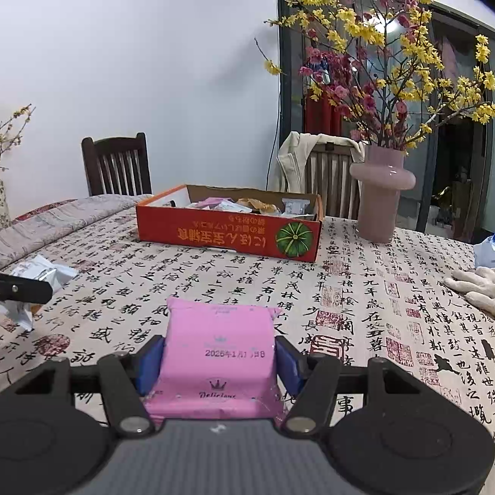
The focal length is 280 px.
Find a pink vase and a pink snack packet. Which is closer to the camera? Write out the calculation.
Pink vase: pixel (380, 198), depth ≈ 47.9 cm
Pink snack packet: pixel (221, 362), depth ≈ 11.9 cm
Depths: 11.9 < 47.9
Answer: pink snack packet
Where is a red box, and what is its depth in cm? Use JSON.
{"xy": [226, 232], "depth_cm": 44.6}
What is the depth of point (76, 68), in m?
0.769
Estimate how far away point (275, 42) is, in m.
1.436
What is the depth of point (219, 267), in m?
0.413
